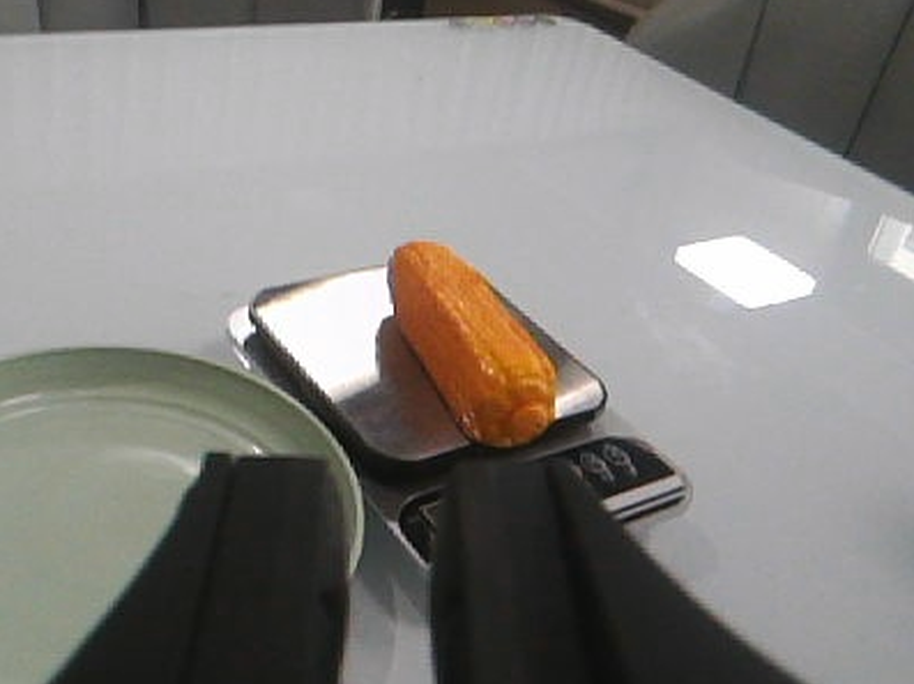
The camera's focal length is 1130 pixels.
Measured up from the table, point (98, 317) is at 0 centimeters.
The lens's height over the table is 33 centimeters.
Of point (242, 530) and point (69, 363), point (242, 530) is higher.
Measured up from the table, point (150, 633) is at 27 centimeters.
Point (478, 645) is 27 centimeters above the table.
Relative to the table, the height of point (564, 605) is 27 centimeters.
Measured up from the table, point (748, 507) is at 0 centimeters.
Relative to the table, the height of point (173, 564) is 26 centimeters.
